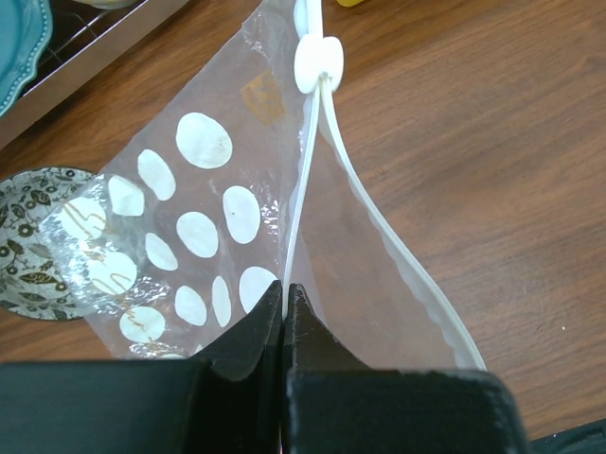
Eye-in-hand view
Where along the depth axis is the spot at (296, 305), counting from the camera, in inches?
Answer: 4.6
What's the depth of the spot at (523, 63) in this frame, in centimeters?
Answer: 29.2
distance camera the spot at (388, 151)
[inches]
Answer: 11.9
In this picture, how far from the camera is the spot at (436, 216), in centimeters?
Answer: 29.4
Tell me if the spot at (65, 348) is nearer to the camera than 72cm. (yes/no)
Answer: Yes.
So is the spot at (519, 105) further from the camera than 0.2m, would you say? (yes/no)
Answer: Yes.
